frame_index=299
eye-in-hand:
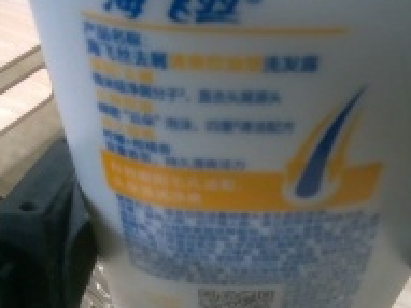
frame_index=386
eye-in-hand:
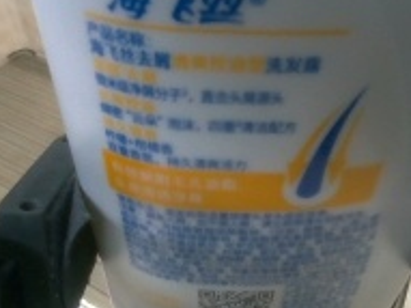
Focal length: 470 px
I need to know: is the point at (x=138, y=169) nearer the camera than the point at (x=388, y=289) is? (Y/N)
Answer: Y
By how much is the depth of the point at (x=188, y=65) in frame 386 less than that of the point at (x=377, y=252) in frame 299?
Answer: 2.2 centimeters
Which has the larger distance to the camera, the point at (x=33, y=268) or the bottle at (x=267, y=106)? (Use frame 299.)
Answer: the point at (x=33, y=268)
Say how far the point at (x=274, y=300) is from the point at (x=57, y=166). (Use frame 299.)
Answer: 4.1 centimeters
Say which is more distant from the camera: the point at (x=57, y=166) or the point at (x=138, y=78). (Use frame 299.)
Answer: the point at (x=57, y=166)
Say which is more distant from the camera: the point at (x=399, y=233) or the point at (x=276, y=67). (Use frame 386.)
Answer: the point at (x=399, y=233)
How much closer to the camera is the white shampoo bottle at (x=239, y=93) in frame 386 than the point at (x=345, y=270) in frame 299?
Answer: 2.1 centimeters
